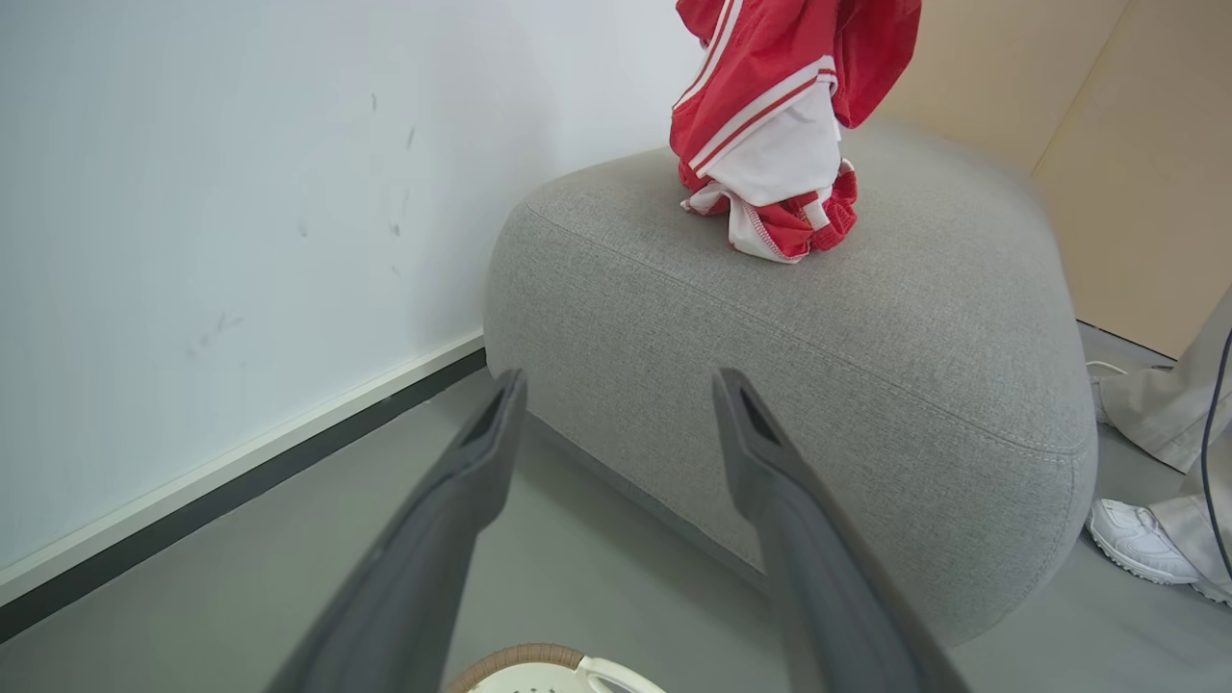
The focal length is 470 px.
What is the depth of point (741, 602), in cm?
50.5
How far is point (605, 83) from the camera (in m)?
0.65
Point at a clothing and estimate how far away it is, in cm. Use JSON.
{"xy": [806, 59], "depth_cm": 30.2}
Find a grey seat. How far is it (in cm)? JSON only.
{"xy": [900, 340], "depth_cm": 33.4}
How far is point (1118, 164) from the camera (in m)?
1.08
